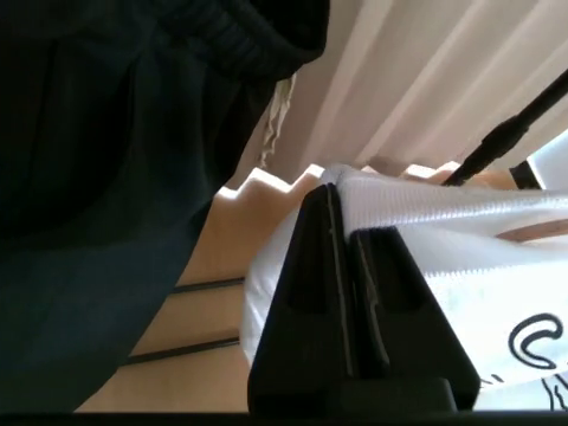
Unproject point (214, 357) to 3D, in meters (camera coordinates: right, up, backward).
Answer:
(-0.182, -0.385, -1.021)

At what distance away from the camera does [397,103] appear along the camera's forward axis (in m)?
0.97

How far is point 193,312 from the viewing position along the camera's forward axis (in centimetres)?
106.5

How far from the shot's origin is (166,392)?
967 millimetres

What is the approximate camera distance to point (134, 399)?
948mm

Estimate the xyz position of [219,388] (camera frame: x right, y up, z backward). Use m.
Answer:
(-0.165, -0.454, -0.989)

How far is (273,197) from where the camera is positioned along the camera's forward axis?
1.27 m

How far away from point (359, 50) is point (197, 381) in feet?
2.93

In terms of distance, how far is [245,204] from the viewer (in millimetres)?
1242

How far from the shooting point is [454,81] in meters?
0.91

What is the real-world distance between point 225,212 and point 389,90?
2.004ft

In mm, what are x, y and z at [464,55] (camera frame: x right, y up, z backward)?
(413, 363, -836)

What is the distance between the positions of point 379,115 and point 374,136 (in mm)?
95

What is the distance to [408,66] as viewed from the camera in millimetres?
863

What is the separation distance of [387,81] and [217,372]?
2.813 feet

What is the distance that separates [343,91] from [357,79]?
0.04 m

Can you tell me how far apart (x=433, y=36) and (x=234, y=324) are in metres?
0.87

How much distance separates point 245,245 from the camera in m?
1.17
